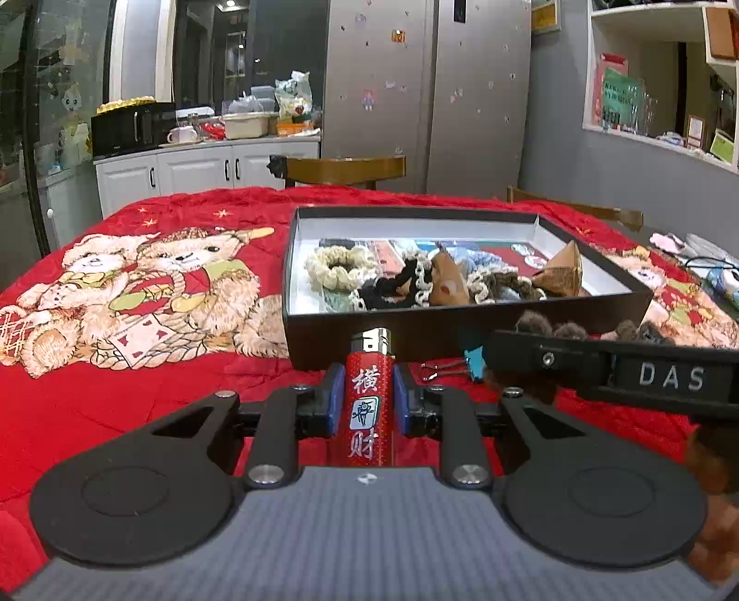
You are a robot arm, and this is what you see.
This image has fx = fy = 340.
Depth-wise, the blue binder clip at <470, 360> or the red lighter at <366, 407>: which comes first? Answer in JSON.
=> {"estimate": "red lighter"}
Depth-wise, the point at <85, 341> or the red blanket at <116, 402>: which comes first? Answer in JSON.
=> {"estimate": "red blanket at <116, 402>"}
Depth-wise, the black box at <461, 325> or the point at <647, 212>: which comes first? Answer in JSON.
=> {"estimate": "black box at <461, 325>"}
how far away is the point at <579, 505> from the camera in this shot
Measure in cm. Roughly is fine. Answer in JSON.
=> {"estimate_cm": 4}
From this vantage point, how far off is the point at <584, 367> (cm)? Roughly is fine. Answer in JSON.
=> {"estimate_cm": 9}
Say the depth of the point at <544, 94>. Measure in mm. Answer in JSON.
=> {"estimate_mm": 1277}
